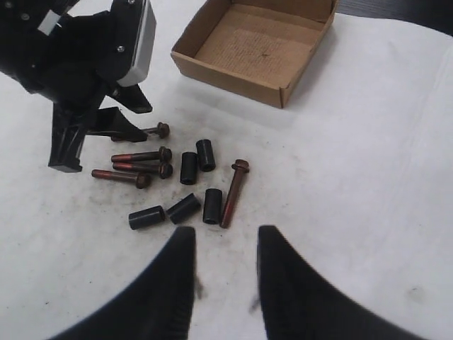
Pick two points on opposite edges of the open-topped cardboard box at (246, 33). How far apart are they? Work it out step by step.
Real size ≈ 16.5 cm
Endpoints: (195, 15), (312, 56)
Size in pixels = sqrt((312 - 195)^2 + (56 - 15)^2) = 124 px
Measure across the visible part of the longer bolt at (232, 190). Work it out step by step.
Real size ≈ 7.5 cm
Endpoints: (220, 226), (243, 159)
Size in pixels = sqrt((243 - 220)^2 + (226 - 159)^2) = 71 px
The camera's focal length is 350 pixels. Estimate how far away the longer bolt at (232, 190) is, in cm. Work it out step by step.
Distance = focal length * real size / size in pixels = 350 * 7.5 / 71 = 37.0 cm
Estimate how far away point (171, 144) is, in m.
0.418
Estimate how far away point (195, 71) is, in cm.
43.7
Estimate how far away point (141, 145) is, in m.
0.424
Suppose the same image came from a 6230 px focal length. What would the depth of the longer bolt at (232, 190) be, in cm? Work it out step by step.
Distance = focal length * real size / size in pixels = 6230 * 7.5 / 71 = 658.1 cm
